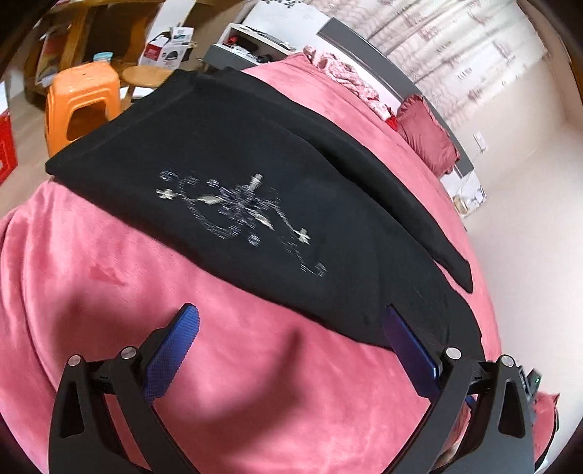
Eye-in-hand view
Query: How much is the distance from point [359, 133] to point [121, 317]?
(A) 41.1 inches (B) 68.6 inches (C) 24.6 inches
Result: C
Query: Which one's further back, point [121, 317] or point [413, 112]?
(A) point [121, 317] (B) point [413, 112]
Result: B
Query: How far from the camera would you say point [344, 126] is?
(A) 19.4 inches (B) 28.8 inches
Result: A
